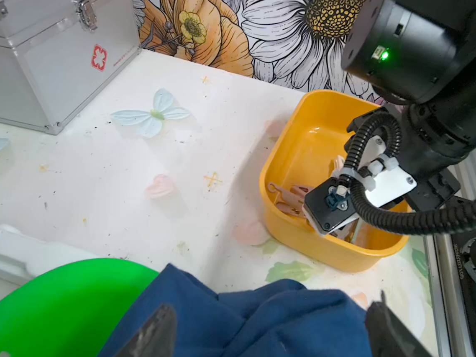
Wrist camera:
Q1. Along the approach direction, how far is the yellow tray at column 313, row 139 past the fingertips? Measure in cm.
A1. About 35.9 cm.

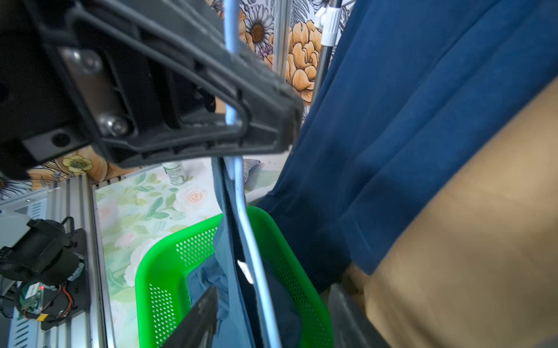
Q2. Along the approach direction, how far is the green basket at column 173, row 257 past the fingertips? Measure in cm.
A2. About 22.2 cm.

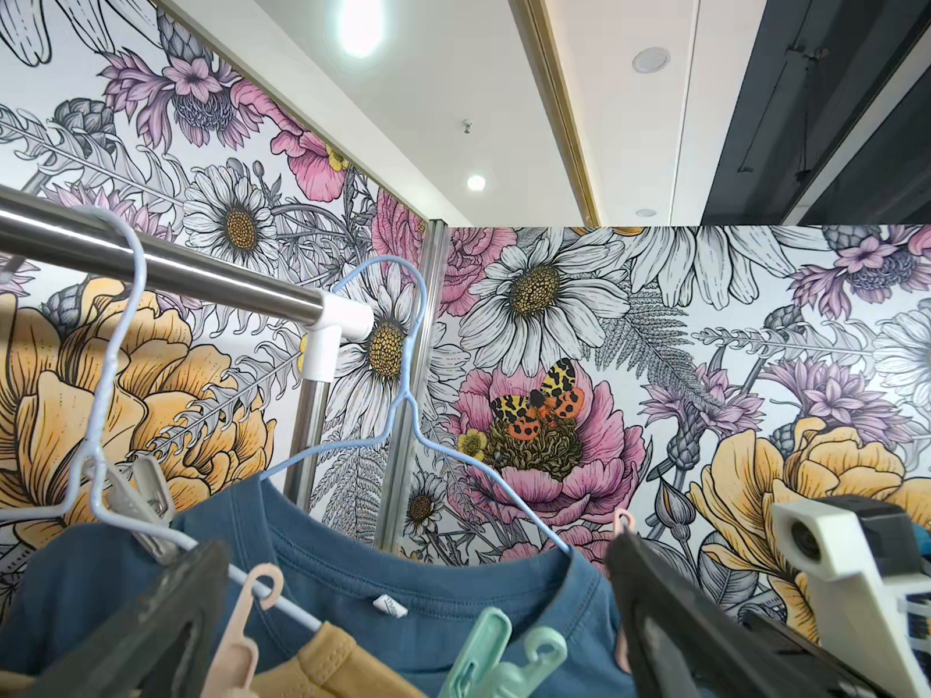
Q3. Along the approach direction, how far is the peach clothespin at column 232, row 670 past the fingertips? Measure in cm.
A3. About 1.8 cm.

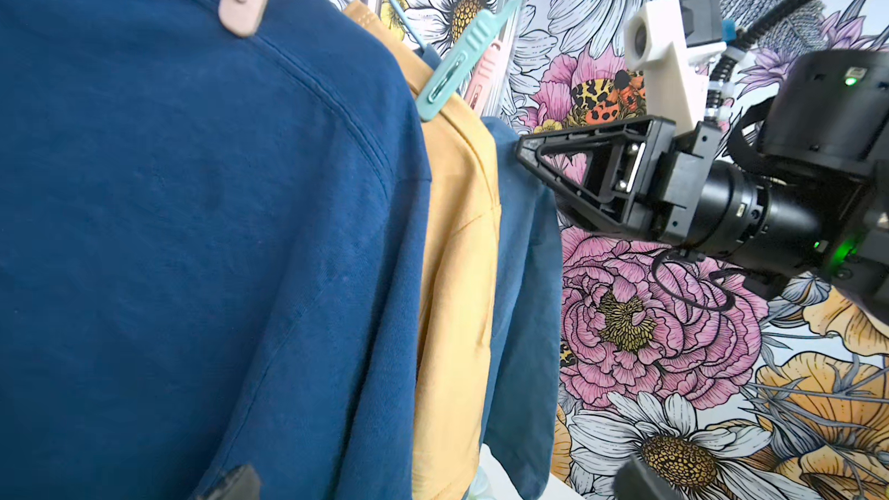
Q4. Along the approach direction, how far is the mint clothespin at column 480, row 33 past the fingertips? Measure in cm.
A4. About 12.4 cm.

